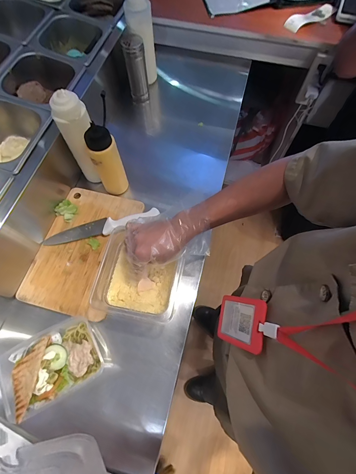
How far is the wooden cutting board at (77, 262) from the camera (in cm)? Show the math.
Edges: (109, 194), (46, 309)
True size across the line of sight ≈ 30.3 cm
Size in the image = √((109 - 46)² + (309 - 194)²) = 131 px
Focal length ≈ 250 px
Depth = focal length × true size / size in the image = 250 × 30.3 / 131 = 57.8 cm
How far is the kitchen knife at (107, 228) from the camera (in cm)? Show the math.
Edges: (42, 243), (159, 213)
True size across the line of sight ≈ 28.4 cm
Size in the image = √((159 - 42)² + (243 - 213)²) = 121 px
Depth = focal length × true size / size in the image = 250 × 28.4 / 121 = 58.7 cm
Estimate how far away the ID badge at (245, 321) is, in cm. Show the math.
Edges: (257, 299), (249, 353)
True size across the line of sight ≈ 8.1 cm
Size in the image = √((257 - 249)² + (353 - 299)²) = 55 px
Depth = focal length × true size / size in the image = 250 × 8.1 / 55 = 36.8 cm
